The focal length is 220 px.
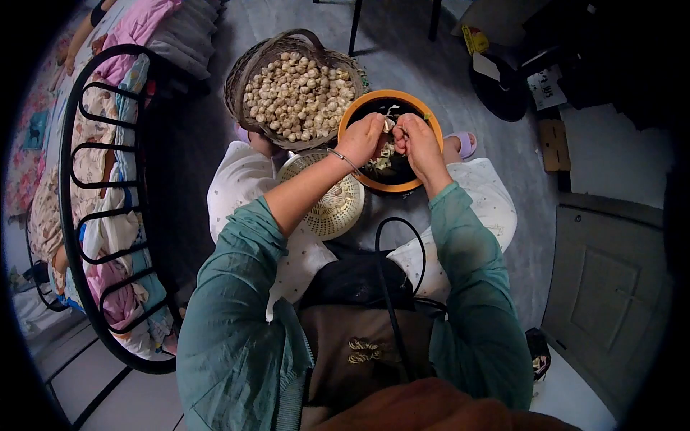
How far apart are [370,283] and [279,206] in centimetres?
19.8

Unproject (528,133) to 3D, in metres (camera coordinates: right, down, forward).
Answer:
(0.889, -0.429, 0.720)

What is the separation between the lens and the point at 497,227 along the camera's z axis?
355mm

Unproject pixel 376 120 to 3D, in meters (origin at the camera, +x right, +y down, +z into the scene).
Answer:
(0.054, -0.170, 0.339)

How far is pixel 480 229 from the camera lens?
0.330 m

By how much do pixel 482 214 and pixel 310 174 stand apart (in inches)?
13.42

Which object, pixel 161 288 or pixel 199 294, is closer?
pixel 199 294

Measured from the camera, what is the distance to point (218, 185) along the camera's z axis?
0.364 meters

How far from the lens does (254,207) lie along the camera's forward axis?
0.321 m

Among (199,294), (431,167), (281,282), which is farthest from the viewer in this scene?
(281,282)

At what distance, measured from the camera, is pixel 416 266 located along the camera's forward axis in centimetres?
44.3

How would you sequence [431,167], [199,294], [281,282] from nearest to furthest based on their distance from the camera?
1. [199,294]
2. [431,167]
3. [281,282]

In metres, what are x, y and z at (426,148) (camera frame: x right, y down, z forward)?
(0.134, -0.121, 0.329)

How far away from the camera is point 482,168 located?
1.613 feet

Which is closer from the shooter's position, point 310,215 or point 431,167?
point 431,167

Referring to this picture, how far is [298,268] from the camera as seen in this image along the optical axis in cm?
42.5

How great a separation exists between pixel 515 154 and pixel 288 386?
1124mm

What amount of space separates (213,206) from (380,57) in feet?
2.710

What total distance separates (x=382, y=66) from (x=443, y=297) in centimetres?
84.0

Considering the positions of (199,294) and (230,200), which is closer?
(199,294)

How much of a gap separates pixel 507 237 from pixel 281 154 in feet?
2.570

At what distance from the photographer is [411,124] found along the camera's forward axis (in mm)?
342

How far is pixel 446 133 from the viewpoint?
76.2 centimetres
